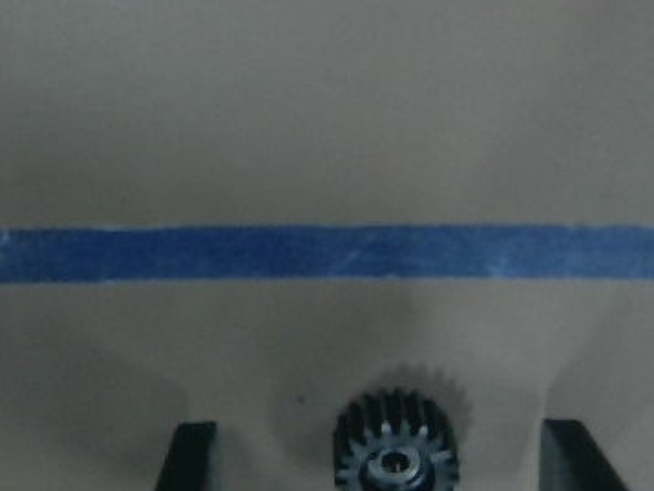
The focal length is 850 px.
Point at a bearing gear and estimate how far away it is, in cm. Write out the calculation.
Position in the image: (393, 435)
Endpoints: (336, 460), (456, 455)
Apparent size = √((456 − 336)² + (460 − 455)²) = 120 px
True size ≈ 2.1 cm
Distance = focal length × true size / apparent size = 850 × 2.1 / 120 = 14.9 cm
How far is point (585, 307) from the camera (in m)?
0.147
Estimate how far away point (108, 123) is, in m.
0.138
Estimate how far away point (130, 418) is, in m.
0.155
